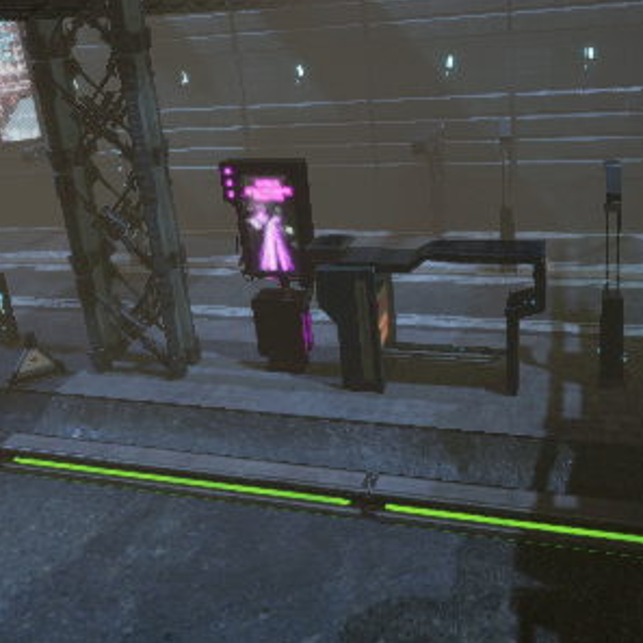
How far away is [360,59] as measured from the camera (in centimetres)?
2803

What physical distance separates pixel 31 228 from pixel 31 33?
2173cm

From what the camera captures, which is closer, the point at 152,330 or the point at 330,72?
the point at 152,330

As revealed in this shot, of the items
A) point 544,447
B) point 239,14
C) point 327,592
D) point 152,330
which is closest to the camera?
point 327,592

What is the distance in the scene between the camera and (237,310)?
80.6ft

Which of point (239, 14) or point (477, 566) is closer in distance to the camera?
point (477, 566)

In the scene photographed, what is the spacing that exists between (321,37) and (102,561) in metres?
21.3

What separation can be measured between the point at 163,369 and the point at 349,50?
15602mm

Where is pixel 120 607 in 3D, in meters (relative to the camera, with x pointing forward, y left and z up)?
(14.87, 3.84, -5.34)

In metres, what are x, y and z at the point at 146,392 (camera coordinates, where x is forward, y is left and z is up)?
(20.08, 4.78, -1.78)

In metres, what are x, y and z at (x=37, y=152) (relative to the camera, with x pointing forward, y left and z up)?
(31.36, 12.79, 7.83)

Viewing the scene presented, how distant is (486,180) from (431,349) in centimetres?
1245

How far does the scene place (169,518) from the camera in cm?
1702

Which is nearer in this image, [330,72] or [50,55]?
[50,55]

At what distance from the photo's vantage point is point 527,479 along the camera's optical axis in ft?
52.9

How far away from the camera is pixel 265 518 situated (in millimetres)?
16608

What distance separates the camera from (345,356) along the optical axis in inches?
729

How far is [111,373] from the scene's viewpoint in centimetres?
2136

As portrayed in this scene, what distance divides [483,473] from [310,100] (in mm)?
19264

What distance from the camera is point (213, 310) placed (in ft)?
81.4

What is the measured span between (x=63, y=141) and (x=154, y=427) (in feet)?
26.5

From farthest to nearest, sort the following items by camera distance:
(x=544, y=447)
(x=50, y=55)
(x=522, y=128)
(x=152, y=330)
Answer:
(x=522, y=128) → (x=152, y=330) → (x=50, y=55) → (x=544, y=447)

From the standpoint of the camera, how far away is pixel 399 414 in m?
17.7
